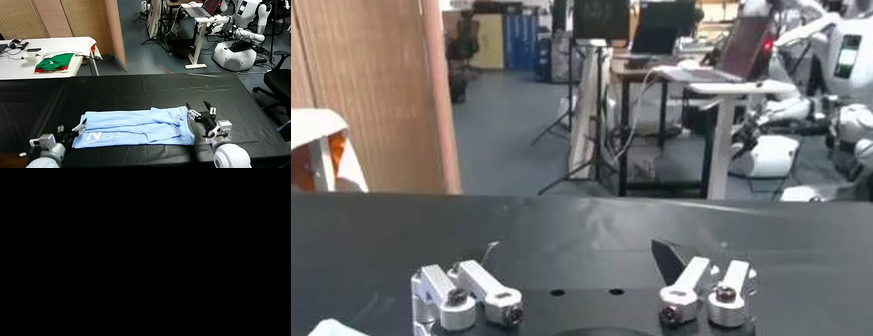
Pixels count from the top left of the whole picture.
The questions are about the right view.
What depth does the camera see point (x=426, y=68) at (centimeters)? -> around 184.4 cm
